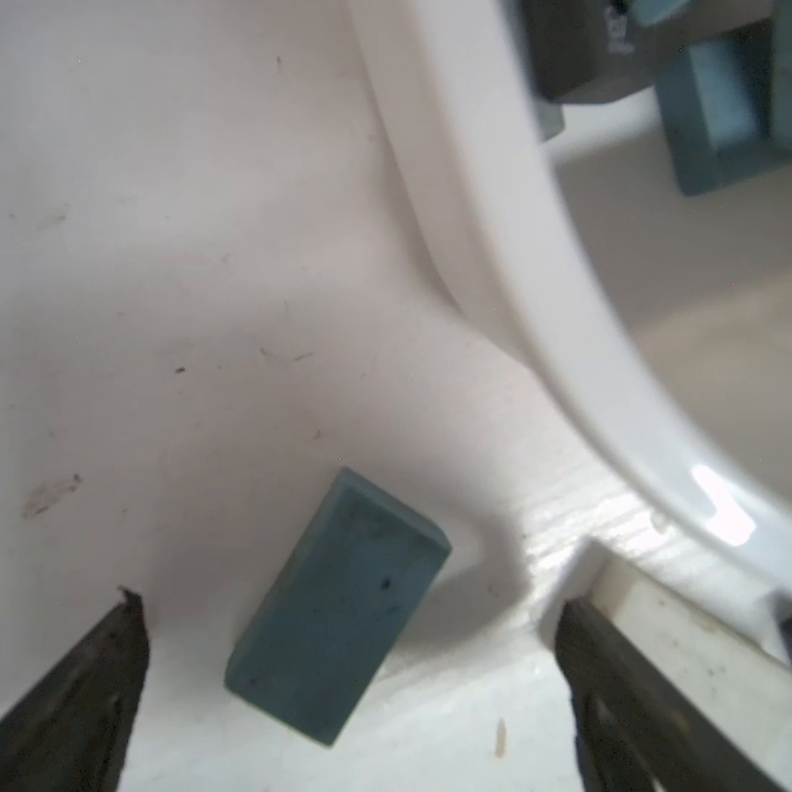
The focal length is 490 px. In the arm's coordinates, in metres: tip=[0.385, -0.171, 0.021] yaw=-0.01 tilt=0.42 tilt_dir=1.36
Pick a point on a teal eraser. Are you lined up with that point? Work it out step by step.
Teal eraser: at (335, 607)
Spot straight below the gripper: (345, 622)
Gap right in the picture ≈ -0.002 m
Gap up in the picture ≈ 0.004 m
Picture right, in the arm's axes = (cos(yaw), sin(yaw)) = (cos(-0.01), sin(-0.01)) = (1.000, -0.010)
Picture up, in the arm's axes = (-sin(yaw), cos(yaw)) = (0.010, 1.000)
Move = gap right * picture right + gap up * picture up = -0.002 * (1.000, -0.010) + 0.004 * (0.010, 1.000) = (-0.002, 0.004) m
Target = tip + move = (0.385, -0.171) + (-0.002, 0.004) = (0.383, -0.167) m
Distance to move = sqrt((-0.002)^2 + 0.004^2) = 0.004 m
Lined up (within 0.02 m)? 0.004 < 0.02, so yes
